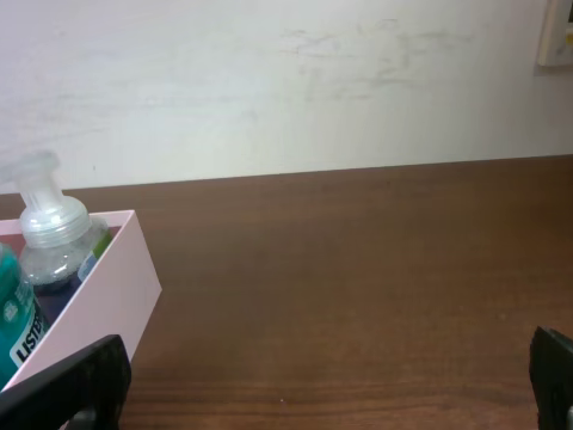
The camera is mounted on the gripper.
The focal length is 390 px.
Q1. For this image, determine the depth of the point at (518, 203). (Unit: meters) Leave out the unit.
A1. 0.473

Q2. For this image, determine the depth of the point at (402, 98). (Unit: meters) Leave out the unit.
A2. 0.550

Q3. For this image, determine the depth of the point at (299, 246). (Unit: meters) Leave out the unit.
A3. 0.442

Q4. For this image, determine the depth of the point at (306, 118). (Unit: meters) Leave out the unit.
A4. 0.578

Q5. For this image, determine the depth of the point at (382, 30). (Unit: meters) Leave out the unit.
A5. 0.509

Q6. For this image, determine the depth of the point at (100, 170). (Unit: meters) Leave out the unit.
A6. 0.642

